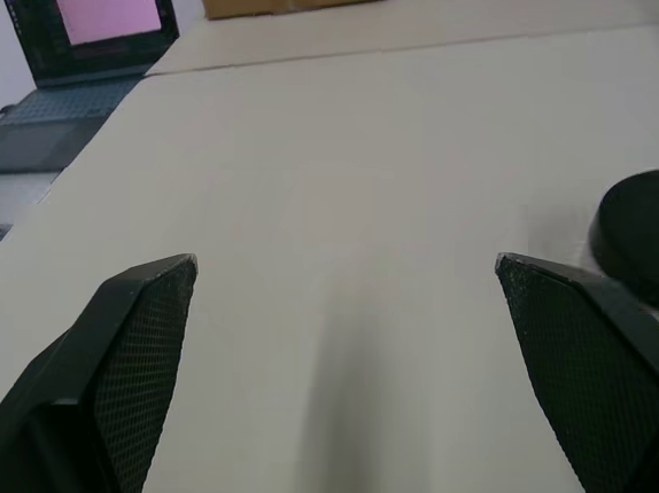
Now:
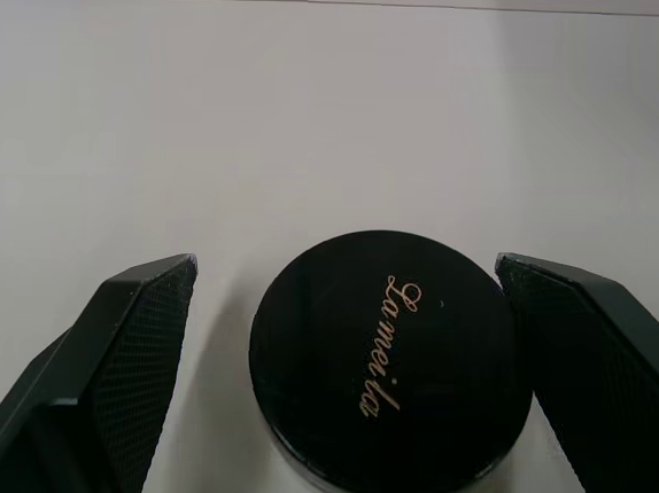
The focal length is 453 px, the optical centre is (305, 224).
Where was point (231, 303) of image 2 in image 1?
[530, 242]
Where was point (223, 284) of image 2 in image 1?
[518, 232]
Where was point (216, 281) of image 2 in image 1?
[512, 230]
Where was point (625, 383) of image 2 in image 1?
on the gripper
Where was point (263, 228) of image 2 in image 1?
[530, 195]
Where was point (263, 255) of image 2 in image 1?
[539, 211]
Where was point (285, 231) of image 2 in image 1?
[547, 194]
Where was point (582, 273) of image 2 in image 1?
on the gripper
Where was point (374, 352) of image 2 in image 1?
out of view
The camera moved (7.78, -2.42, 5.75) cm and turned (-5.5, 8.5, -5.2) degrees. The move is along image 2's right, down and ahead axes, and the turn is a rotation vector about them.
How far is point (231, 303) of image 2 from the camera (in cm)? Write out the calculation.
Match in image 1: (530, 242)
Lens distortion: small
Without the rotation = (530, 242) rotated by (5.5, -8.5, 5.2) degrees = (451, 215)
Parallax in x = 451 - 231 = 220 px
Pixels from centre = 451 - 305 = 146 px
Depth = (focal length * move right - pixels from centre * move ahead) / parallax = (453 * 7.78 - 146 * 5.75) / 220 = (3524.34 - 839.5) / 220 = 2684.84 / 220 = 12.2 cm
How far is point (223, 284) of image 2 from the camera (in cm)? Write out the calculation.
Match in image 1: (518, 232)
Lens distortion: small
Without the rotation = (518, 232) rotated by (5.5, -8.5, 5.2) degrees = (441, 205)
Parallax in x = 441 - 223 = 218 px
Pixels from centre = 441 - 305 = 136 px
Depth = (focal length * move right - pixels from centre * move ahead) / parallax = (453 * 7.78 - 136 * 5.75) / 218 = (3524.34 - 782) / 218 = 2742.34 / 218 = 12.6 cm
